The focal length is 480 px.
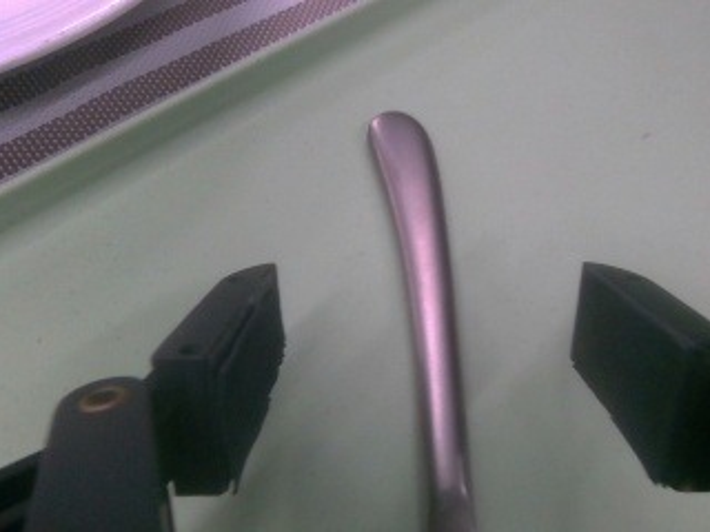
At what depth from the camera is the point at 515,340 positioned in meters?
0.126

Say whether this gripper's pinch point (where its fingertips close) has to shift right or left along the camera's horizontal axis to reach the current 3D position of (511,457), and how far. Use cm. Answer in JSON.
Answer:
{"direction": "right", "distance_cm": 2.2}

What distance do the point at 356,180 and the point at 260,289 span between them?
0.223ft

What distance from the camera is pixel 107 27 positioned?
161 mm

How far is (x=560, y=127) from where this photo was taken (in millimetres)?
156

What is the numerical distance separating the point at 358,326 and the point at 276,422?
0.030 metres

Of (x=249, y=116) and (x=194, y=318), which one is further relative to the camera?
(x=249, y=116)

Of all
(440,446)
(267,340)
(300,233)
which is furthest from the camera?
(300,233)

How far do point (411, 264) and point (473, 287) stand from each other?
18mm

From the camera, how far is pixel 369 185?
0.142m

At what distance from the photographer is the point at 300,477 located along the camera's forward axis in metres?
0.110

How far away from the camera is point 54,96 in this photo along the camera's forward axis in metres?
0.151

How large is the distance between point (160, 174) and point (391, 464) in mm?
99

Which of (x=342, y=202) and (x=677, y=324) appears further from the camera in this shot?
(x=342, y=202)

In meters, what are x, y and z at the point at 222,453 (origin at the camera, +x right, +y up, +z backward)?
(-0.017, -0.024, -0.063)

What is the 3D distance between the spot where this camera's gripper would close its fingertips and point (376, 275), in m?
0.021

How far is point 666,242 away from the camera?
0.142m

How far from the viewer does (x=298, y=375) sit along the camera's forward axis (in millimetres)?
119

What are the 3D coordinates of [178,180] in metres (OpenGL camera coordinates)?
(-0.049, 0.024, -0.137)

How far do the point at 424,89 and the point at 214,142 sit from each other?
6.9cm

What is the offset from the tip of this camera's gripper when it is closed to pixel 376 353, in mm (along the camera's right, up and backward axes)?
(-11, -15, -10)

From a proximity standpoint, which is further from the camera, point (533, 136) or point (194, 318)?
point (533, 136)

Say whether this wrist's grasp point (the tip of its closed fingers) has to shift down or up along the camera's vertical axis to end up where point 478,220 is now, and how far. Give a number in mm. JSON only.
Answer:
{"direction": "up", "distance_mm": 21}

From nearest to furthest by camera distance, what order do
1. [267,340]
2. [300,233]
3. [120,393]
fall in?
[120,393], [267,340], [300,233]

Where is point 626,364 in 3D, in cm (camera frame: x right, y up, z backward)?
(4.5, -1.6, -7.8)

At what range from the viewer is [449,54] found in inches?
6.47

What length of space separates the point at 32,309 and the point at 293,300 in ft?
0.206
